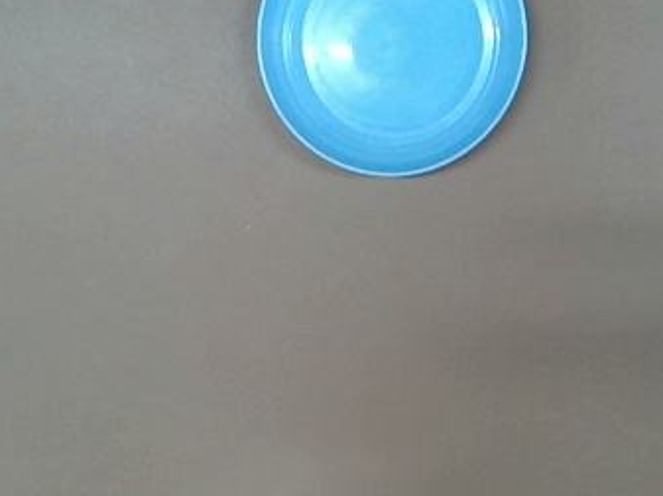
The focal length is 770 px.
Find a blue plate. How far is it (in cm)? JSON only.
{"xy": [392, 12], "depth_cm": 57.6}
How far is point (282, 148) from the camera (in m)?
0.604
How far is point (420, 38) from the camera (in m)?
0.579
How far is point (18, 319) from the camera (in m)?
0.639
